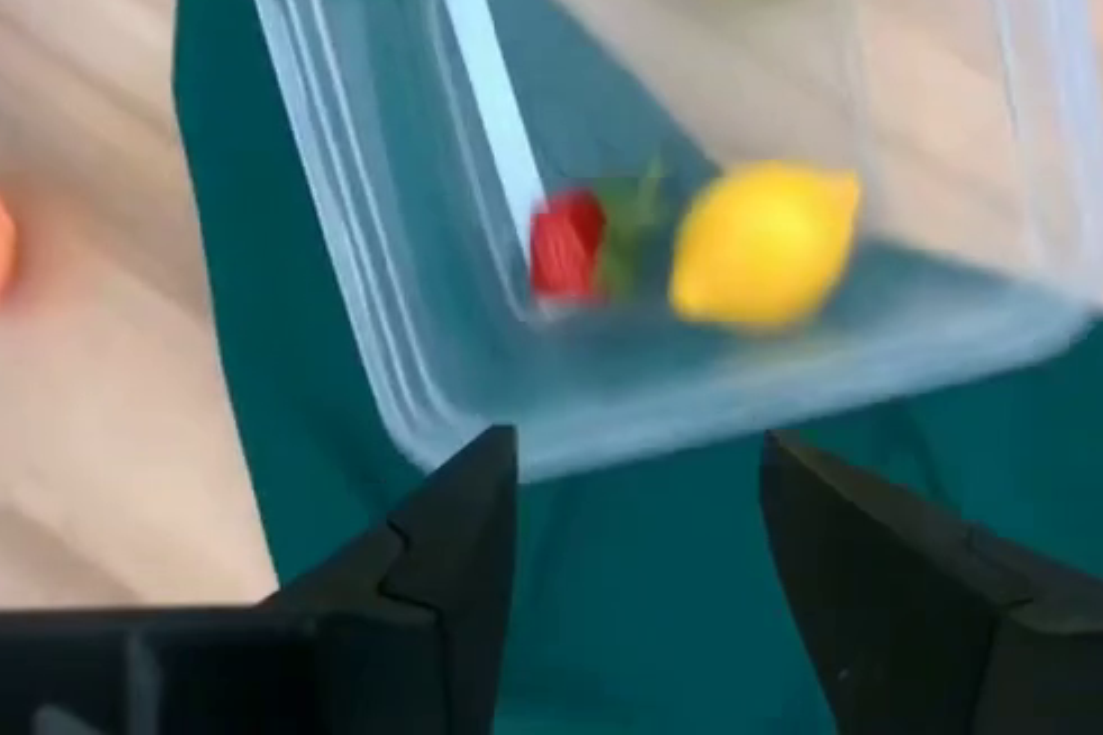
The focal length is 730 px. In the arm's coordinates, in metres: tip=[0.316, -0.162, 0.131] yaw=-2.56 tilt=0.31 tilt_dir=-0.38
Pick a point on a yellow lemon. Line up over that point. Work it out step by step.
Yellow lemon: at (769, 228)
Where the gripper would land: (662, 362)
Gap right in the picture ~ 0.027 m
Gap up in the picture ~ 0.038 m
Picture right, in the arm's axes = (cos(yaw), sin(yaw)) = (cos(-2.56), sin(-2.56)) = (-0.836, -0.549)
Picture up, in the arm's axes = (-sin(yaw), cos(yaw)) = (0.549, -0.836)
Move = gap right * picture right + gap up * picture up = 0.027 * (-0.836, -0.549) + 0.038 * (0.549, -0.836) = (-0.002, -0.047) m
Goal = tip + move = (0.316, -0.162) + (-0.002, -0.047) = (0.314, -0.209) m
Length of the move = sqrt((-0.002)**2 + (-0.047)**2) = 0.047 m
Already lined up (within 0.02 m)? 0.047 >= 0.02, so no
